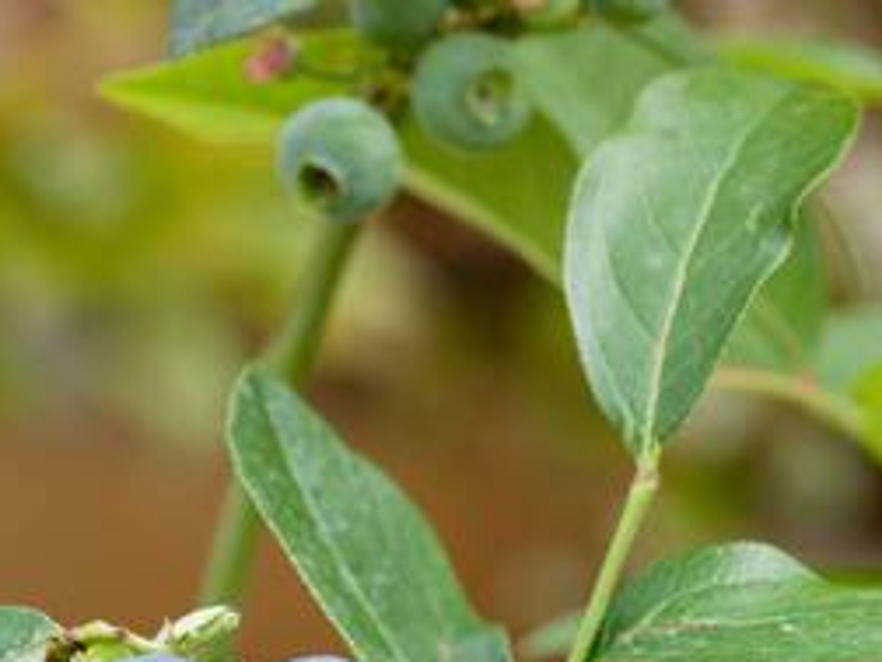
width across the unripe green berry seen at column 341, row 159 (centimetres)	1.0
